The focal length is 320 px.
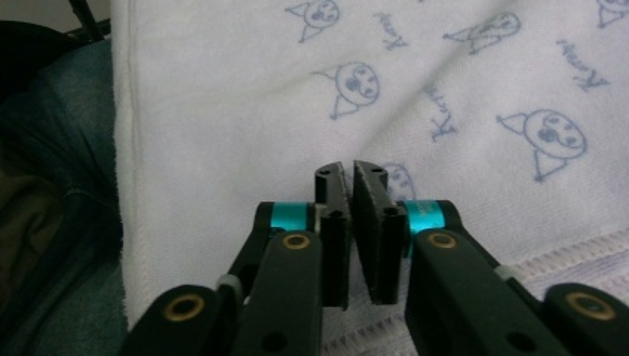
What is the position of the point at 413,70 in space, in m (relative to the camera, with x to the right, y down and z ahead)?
(0.051, -0.055, 0.166)

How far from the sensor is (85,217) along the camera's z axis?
0.261 metres

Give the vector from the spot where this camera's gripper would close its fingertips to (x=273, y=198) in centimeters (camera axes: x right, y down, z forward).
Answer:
(-2.5, 0.2, 2.1)

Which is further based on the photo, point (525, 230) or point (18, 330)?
point (18, 330)

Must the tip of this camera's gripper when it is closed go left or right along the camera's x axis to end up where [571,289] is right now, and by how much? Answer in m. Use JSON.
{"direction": "right", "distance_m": 0.036}

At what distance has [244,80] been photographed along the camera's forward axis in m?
0.170

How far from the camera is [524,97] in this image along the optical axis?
0.494 feet

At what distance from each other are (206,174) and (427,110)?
0.339 ft

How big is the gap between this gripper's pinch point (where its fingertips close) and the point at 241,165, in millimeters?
54

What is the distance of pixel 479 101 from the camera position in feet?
0.483

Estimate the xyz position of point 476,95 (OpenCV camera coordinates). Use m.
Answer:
(0.076, -0.038, 0.149)

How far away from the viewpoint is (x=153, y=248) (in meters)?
0.120

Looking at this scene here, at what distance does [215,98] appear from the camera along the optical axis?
165 millimetres

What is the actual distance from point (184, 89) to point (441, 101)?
0.128 meters

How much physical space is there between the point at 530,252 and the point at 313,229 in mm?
77

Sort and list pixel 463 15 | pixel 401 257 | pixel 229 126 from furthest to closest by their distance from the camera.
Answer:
pixel 463 15 → pixel 229 126 → pixel 401 257

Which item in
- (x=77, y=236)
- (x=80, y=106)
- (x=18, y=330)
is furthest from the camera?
(x=80, y=106)

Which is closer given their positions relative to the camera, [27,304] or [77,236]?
[27,304]

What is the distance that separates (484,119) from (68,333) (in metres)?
0.278

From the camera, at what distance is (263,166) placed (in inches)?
5.63

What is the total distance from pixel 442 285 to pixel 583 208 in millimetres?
94

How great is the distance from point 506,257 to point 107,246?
0.284m

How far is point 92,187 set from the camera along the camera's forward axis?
0.906 feet

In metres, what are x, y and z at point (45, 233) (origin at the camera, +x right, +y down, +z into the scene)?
(-0.202, 0.042, 0.241)

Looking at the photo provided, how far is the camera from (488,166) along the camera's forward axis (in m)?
0.126

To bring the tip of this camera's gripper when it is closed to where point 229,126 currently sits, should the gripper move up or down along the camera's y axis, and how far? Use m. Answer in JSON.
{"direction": "up", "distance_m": 0.031}

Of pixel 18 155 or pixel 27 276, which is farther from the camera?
pixel 18 155
